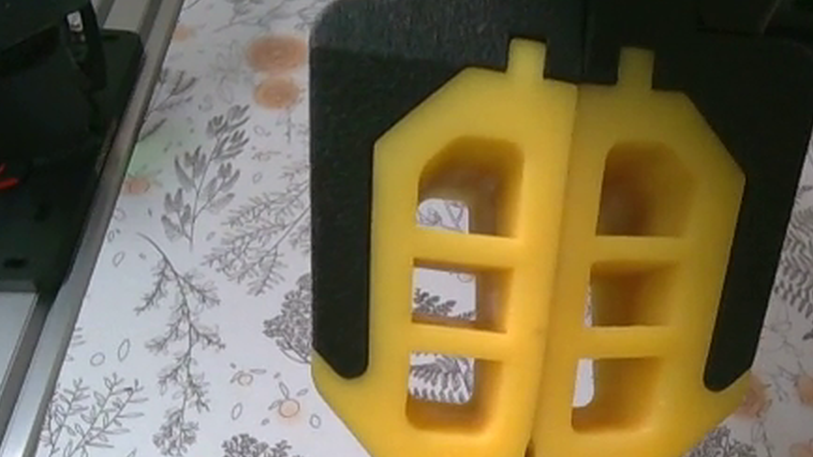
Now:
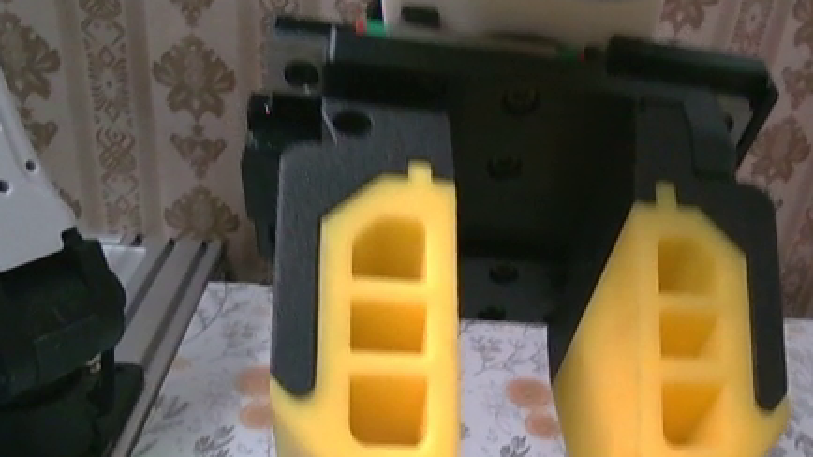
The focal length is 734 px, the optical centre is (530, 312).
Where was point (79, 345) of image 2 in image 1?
[36, 4]
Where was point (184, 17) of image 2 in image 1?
out of view
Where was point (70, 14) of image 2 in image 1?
out of view
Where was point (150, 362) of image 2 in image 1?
[150, 30]
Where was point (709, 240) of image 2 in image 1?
moved
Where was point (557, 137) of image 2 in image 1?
moved
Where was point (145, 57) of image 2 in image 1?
out of view
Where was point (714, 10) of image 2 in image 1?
out of view
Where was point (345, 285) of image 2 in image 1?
moved
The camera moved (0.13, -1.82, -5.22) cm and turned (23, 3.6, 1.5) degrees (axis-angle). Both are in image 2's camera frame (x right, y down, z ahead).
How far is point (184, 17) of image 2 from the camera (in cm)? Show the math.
Match in image 1: out of view, so can't triangulate
Estimated depth ≈ 60.6 cm
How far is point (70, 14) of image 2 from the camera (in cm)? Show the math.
Match in image 1: out of view, so can't triangulate
Estimated depth ≈ 59.2 cm
